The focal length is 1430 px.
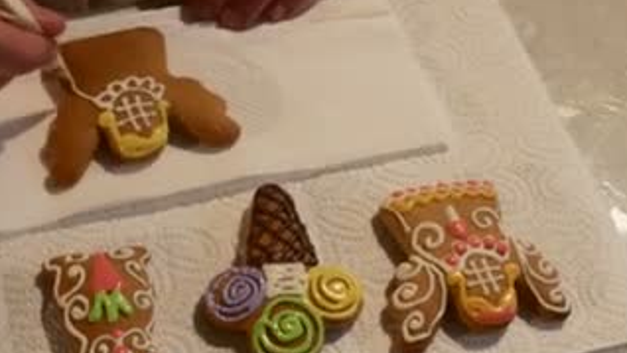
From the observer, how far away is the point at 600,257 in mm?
860

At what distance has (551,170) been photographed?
35.4 inches

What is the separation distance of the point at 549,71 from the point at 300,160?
0.63 feet

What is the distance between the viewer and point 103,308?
80cm

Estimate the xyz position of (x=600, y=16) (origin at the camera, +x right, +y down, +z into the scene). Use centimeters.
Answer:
(20, -11, 100)

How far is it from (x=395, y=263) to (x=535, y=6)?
9.9 inches

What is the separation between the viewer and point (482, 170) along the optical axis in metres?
0.90

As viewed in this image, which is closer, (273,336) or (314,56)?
(273,336)

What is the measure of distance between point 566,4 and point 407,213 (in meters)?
0.24

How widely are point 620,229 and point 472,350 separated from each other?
0.44ft

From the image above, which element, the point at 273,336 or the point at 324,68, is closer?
the point at 273,336

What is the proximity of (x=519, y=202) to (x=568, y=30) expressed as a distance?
17 cm

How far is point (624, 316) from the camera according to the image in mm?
834

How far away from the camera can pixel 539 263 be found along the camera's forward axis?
2.73ft

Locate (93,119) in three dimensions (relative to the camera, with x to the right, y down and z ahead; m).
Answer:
(-0.14, -0.04, 0.88)

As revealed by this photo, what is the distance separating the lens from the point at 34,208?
33.9 inches

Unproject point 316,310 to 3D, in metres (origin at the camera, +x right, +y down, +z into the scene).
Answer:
(0.00, 0.08, 0.81)

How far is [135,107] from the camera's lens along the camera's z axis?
34.8 inches

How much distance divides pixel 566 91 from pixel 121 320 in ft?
1.13

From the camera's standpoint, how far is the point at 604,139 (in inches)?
36.4
